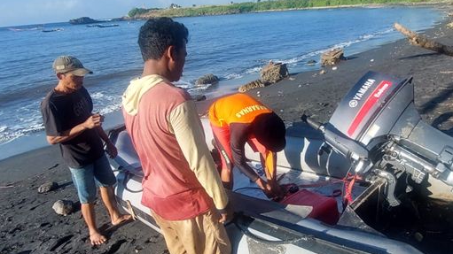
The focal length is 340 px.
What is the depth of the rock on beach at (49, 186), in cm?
561.3
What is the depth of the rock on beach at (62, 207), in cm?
469.1
